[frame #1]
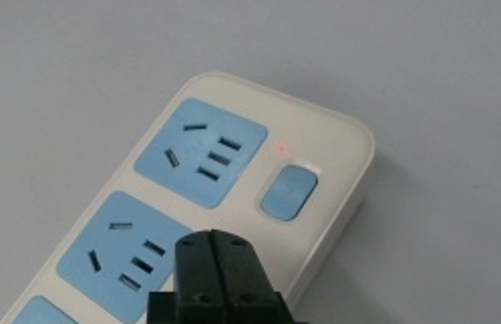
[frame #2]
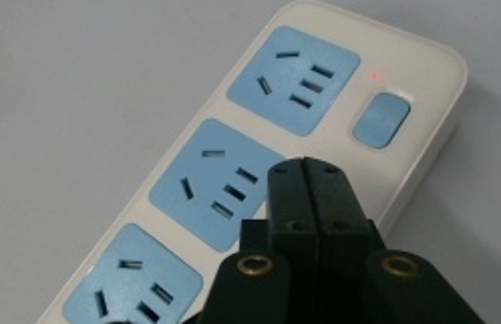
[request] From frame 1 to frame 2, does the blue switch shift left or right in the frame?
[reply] right
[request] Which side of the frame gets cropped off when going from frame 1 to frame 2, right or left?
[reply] right
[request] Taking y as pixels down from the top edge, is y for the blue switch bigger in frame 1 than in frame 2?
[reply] yes
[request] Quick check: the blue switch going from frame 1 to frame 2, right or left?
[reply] right
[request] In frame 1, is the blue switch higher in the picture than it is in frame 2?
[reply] no
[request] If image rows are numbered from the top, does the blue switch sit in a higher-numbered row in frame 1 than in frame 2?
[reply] yes
